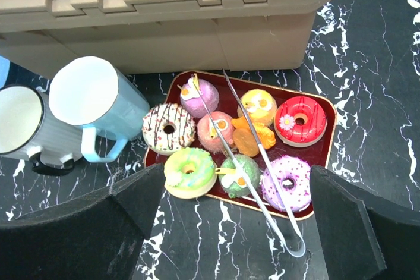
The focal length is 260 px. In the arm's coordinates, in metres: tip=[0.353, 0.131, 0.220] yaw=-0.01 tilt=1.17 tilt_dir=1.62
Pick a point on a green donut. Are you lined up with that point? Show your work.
Green donut: pixel (188, 170)
Where the gripper would land if it went straight down: (257, 193)
Error right in the picture ≈ -0.090 m
Error up in the picture ≈ 0.032 m
Picture right, in the arm's axes = (cos(yaw), sin(yaw)) = (cos(-0.01), sin(-0.01)) = (1.000, -0.010)
Picture up, in the arm's axes = (-sin(yaw), cos(yaw)) = (0.010, 1.000)
Move = error right × picture right + error up × picture up = -0.090 × (1.000, -0.010) + 0.032 × (0.010, 1.000) = (-0.090, 0.033) m
Target = tip + move = (0.353, 0.131) + (-0.090, 0.033) = (0.263, 0.164) m
Distance to move = √((-0.090)² + 0.033²) = 0.096 m
Lined up (within 0.02 m)? 0.096 ≥ 0.02, so no
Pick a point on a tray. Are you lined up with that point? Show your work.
Tray: pixel (328, 142)
Where the gripper would land if it went straight down: (257, 193)
Error right in the picture ≈ 0.091 m
Error up in the picture ≈ 0.067 m
Picture right, in the arm's axes = (cos(yaw), sin(yaw)) = (cos(-0.01), sin(-0.01)) = (1.000, -0.010)
Picture up, in the arm's axes = (-sin(yaw), cos(yaw)) = (0.010, 1.000)
Move = error right × picture right + error up × picture up = 0.091 × (1.000, -0.010) + 0.067 × (0.010, 1.000) = (0.092, 0.066) m
Target = tip + move = (0.353, 0.131) + (0.092, 0.066) = (0.445, 0.197) m
Distance to move = √(0.092² + 0.066²) = 0.113 m
Lined up (within 0.02 m)? 0.113 ≥ 0.02, so no
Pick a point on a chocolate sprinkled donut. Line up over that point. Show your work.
Chocolate sprinkled donut: pixel (169, 128)
Where the gripper would land if it went straight down: (257, 193)
Error right in the picture ≈ -0.126 m
Error up in the picture ≈ 0.095 m
Picture right, in the arm's axes = (cos(yaw), sin(yaw)) = (cos(-0.01), sin(-0.01)) = (1.000, -0.010)
Picture up, in the arm's axes = (-sin(yaw), cos(yaw)) = (0.010, 1.000)
Move = error right × picture right + error up × picture up = -0.126 × (1.000, -0.010) + 0.095 × (0.010, 1.000) = (-0.125, 0.096) m
Target = tip + move = (0.353, 0.131) + (-0.125, 0.096) = (0.228, 0.227) m
Distance to move = √((-0.125)² + 0.096²) = 0.158 m
Lined up already (within 0.02 m)? 0.158 ≥ 0.02, so no
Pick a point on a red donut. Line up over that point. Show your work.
Red donut: pixel (301, 119)
Where the gripper would land if it went straight down: (257, 193)
Error right in the picture ≈ 0.058 m
Error up in the picture ≈ 0.100 m
Picture right, in the arm's axes = (cos(yaw), sin(yaw)) = (cos(-0.01), sin(-0.01)) = (1.000, -0.010)
Picture up, in the arm's axes = (-sin(yaw), cos(yaw)) = (0.010, 1.000)
Move = error right × picture right + error up × picture up = 0.058 × (1.000, -0.010) + 0.100 × (0.010, 1.000) = (0.059, 0.099) m
Target = tip + move = (0.353, 0.131) + (0.059, 0.099) = (0.412, 0.230) m
Distance to move = √(0.059² + 0.099²) = 0.115 m
Lined up already (within 0.02 m)? 0.115 ≥ 0.02, so no
